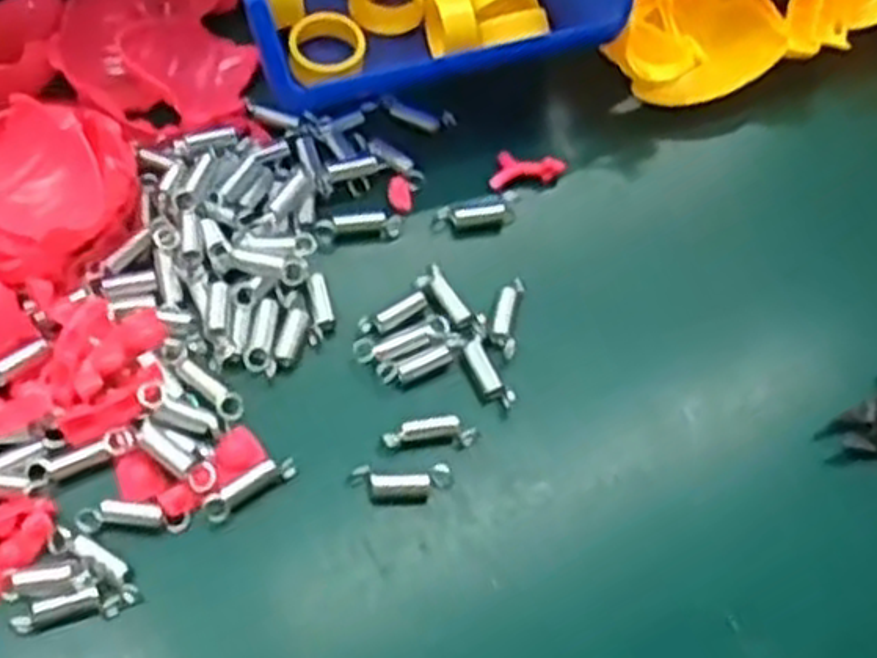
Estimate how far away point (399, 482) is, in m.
0.287
